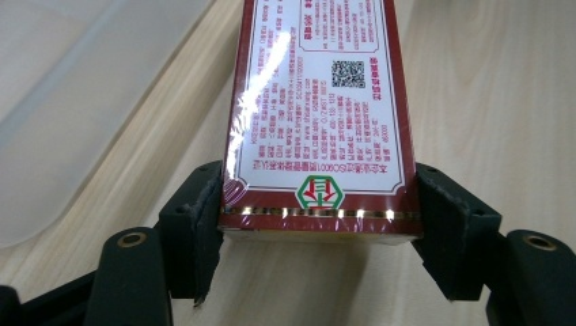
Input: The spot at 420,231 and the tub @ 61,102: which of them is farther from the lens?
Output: tub @ 61,102
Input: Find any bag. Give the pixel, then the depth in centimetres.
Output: no bag in this image
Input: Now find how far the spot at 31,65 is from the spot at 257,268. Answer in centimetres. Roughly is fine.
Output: 15
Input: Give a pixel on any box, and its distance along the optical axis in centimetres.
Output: 319,102, 8 cm
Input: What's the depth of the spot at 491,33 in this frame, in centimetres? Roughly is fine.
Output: 18
